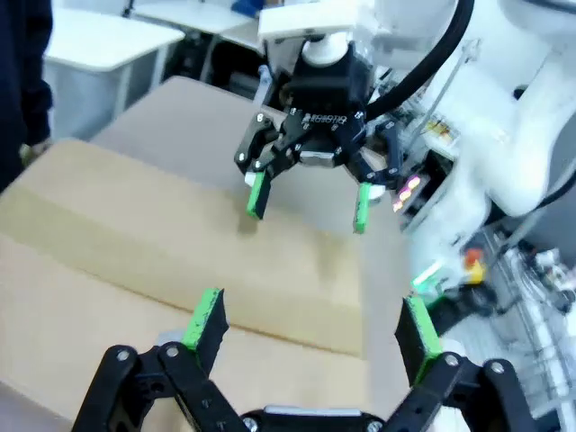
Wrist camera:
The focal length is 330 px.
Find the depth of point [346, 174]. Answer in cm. 69.7 cm
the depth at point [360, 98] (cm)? 30.0 cm
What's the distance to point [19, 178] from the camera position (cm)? 23.4 cm
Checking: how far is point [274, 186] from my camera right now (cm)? 56.1 cm
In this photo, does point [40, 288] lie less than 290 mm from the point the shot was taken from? Yes
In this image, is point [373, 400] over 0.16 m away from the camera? Yes
